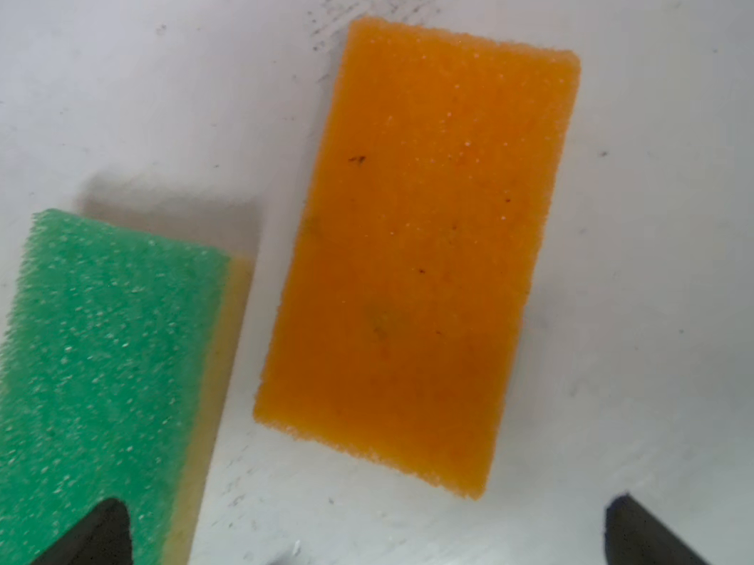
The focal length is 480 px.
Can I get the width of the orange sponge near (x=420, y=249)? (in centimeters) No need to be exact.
7cm.
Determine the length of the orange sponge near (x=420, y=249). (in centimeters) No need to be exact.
11cm.
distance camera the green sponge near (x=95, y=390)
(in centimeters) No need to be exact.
15cm.
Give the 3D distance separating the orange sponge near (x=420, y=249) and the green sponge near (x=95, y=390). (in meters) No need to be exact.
0.11m.
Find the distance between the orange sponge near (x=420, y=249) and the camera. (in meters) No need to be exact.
0.13m.
